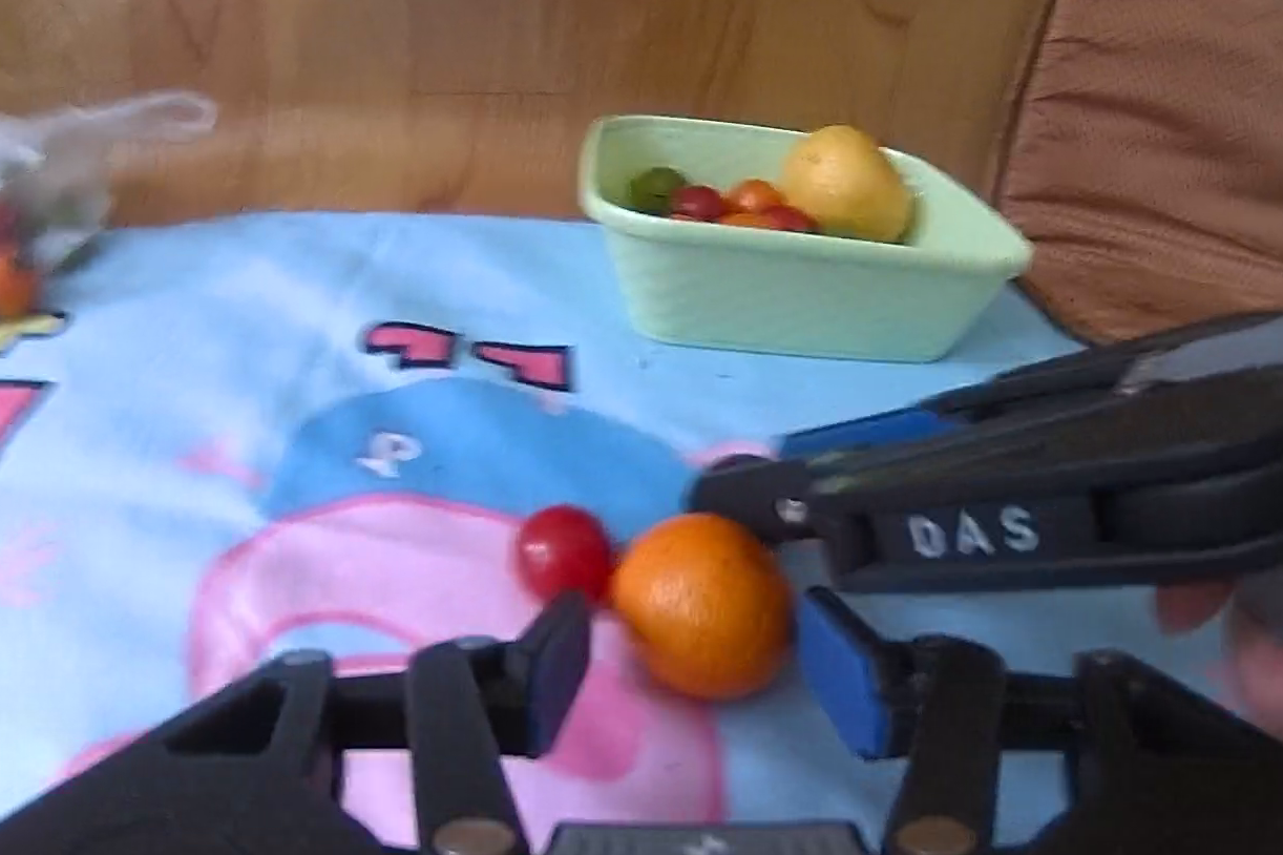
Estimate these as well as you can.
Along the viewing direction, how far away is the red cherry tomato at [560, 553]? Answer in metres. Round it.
About 0.18 metres
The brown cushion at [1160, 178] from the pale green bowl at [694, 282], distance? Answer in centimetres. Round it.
About 35 centimetres
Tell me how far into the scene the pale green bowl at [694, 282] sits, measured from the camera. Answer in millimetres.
About 265 millimetres
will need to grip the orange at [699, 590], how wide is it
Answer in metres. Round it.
About 0.03 metres
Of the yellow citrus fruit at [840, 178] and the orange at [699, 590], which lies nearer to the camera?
The orange
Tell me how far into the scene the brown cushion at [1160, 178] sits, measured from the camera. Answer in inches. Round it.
About 17 inches
